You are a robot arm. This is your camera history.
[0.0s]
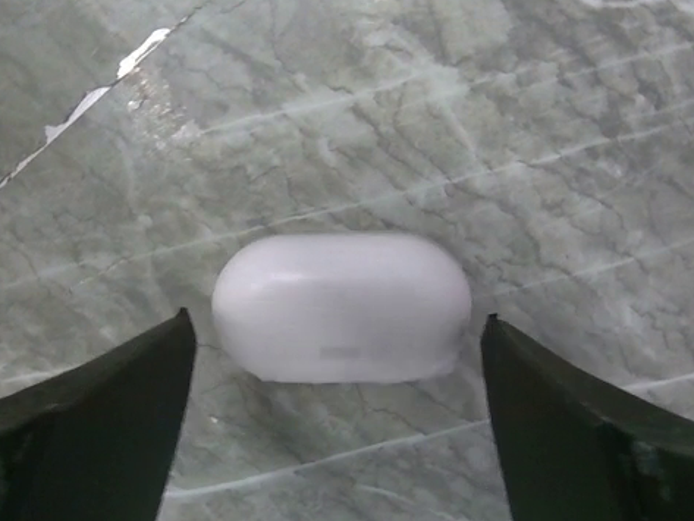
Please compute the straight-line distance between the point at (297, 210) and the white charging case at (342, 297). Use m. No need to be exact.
0.03

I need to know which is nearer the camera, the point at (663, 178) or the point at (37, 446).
point at (37, 446)

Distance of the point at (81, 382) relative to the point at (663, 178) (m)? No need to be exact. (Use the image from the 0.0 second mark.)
0.15

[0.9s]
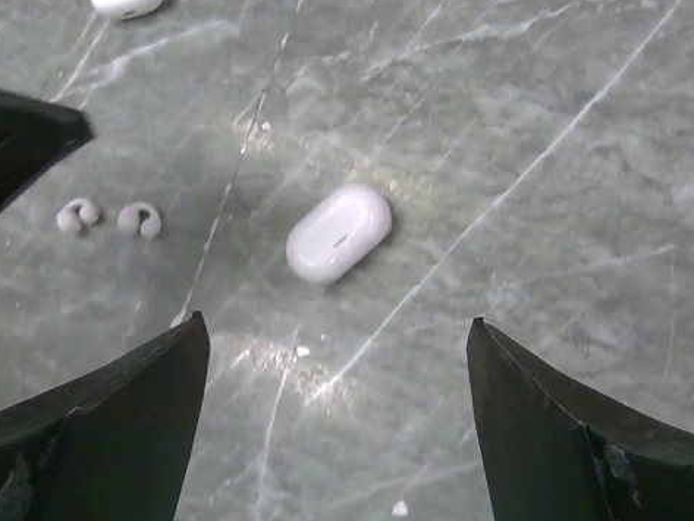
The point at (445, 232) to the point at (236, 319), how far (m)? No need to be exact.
0.14

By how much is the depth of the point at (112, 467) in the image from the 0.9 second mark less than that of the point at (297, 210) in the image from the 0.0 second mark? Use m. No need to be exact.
0.07

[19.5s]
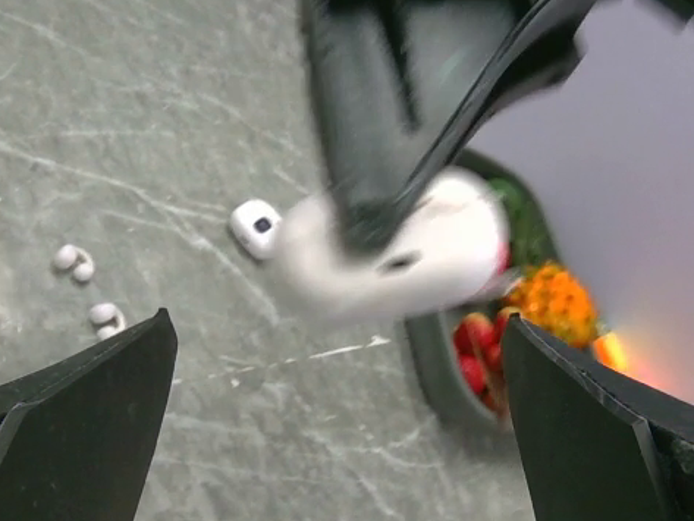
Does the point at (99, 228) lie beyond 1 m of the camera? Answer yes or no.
no

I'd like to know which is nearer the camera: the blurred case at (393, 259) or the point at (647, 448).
point at (647, 448)

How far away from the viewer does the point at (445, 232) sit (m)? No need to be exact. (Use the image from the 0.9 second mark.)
0.33

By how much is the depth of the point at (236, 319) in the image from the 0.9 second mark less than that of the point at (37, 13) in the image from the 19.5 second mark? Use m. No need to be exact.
0.13

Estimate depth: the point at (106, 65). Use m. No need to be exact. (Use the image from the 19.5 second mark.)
0.51

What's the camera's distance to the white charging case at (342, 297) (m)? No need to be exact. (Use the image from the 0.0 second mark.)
0.14

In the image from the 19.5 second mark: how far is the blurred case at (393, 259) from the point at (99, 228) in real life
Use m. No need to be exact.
0.34

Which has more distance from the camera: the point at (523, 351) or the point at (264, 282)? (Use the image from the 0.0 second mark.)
point at (264, 282)

